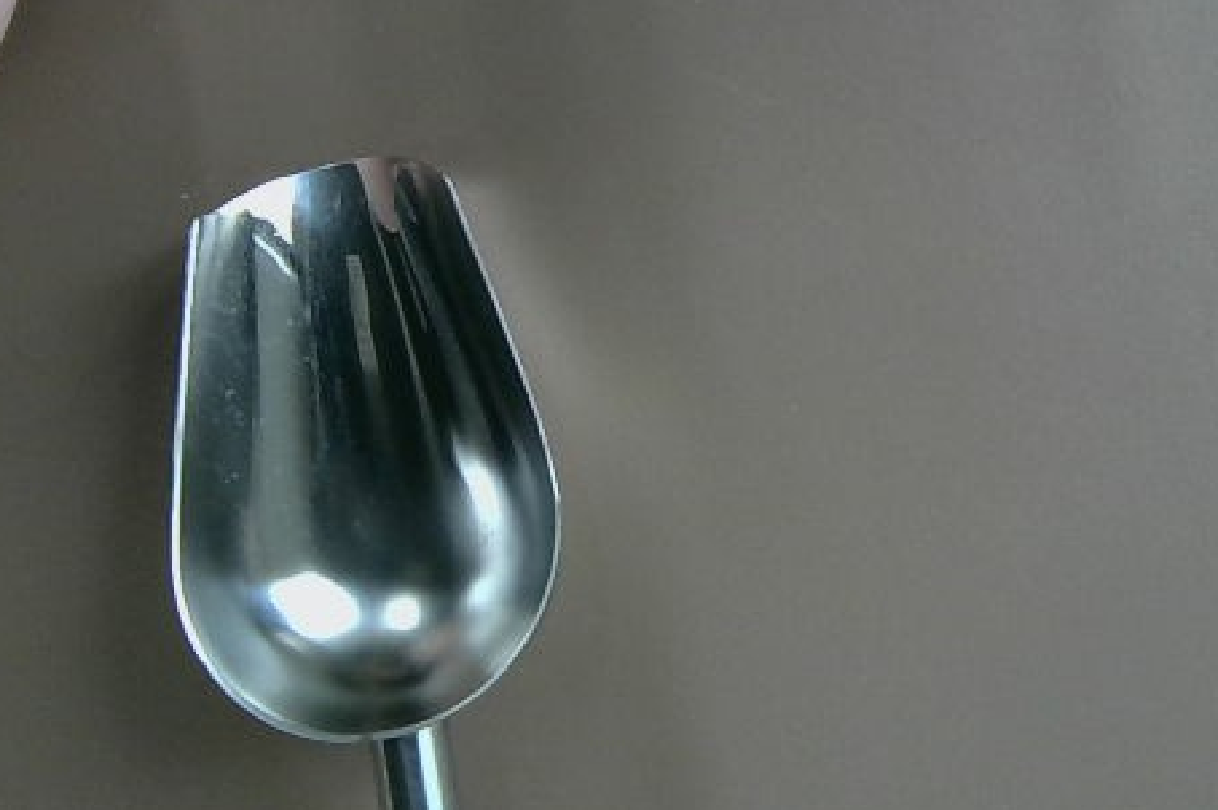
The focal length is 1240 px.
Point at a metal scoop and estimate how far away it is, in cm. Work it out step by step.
Position in the image: (358, 476)
Opposite edges: (170, 556), (556, 556)
Size in the image = 556 - 170 = 386 px
Real size: about 9.7 cm
Distance = focal length * real size / size in the image = 1240 * 9.7 / 386 = 31.2 cm
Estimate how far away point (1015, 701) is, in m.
0.338
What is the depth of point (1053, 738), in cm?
33.8
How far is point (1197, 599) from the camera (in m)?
0.336
